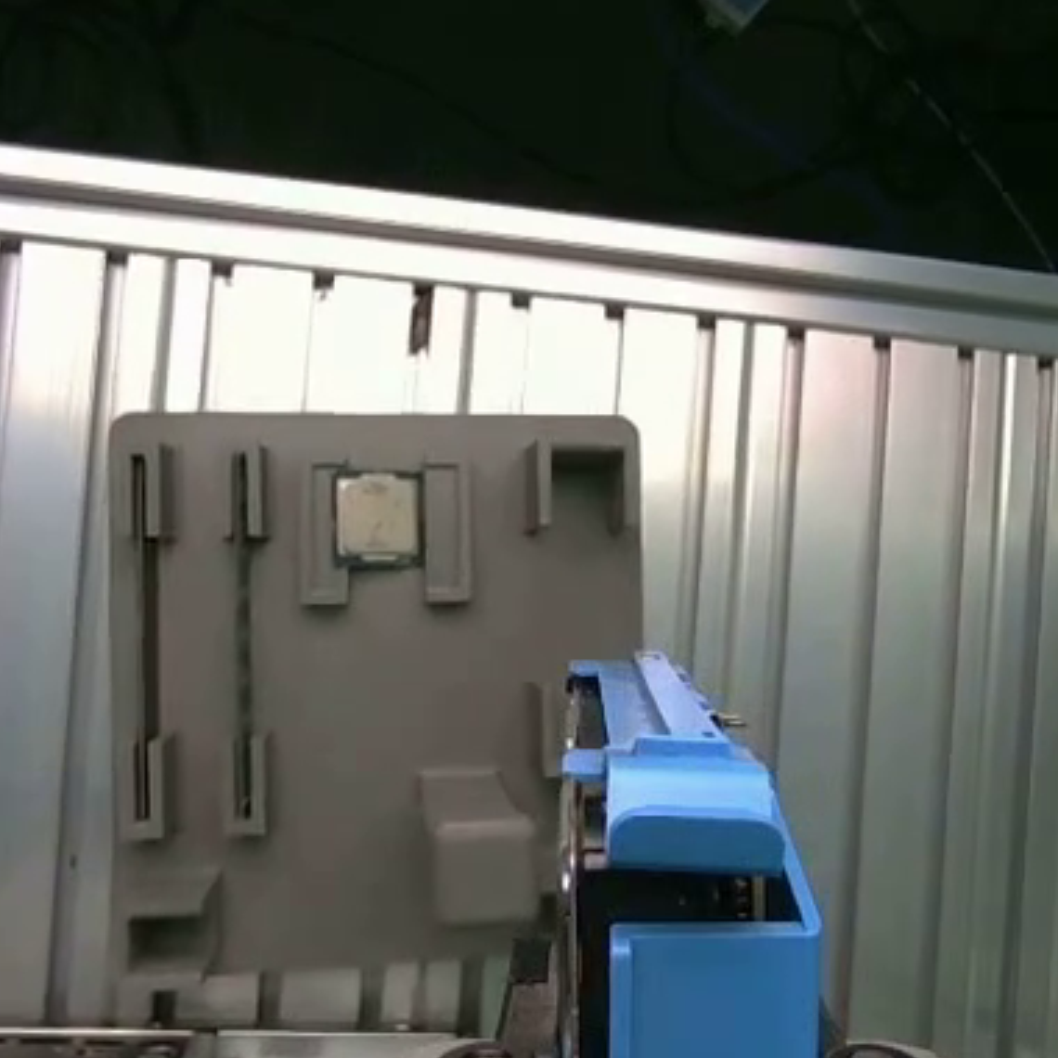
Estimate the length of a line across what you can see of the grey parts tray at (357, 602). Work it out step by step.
Actual size ≈ 21.5 cm
Edges: (373, 419), (379, 961)
Size in the image = sqrt((379 - 373)^2 + (961 - 419)^2) = 542 px
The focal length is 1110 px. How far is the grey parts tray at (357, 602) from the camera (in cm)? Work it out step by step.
Distance = focal length * actual size / size in the image = 1110 * 21.5 / 542 = 44.0 cm
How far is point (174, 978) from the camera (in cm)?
38.8
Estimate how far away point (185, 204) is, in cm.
43.5
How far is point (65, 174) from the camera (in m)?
0.426
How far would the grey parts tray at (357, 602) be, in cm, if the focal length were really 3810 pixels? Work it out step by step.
Distance = focal length * actual size / size in the image = 3810 * 21.5 / 542 = 151.1 cm
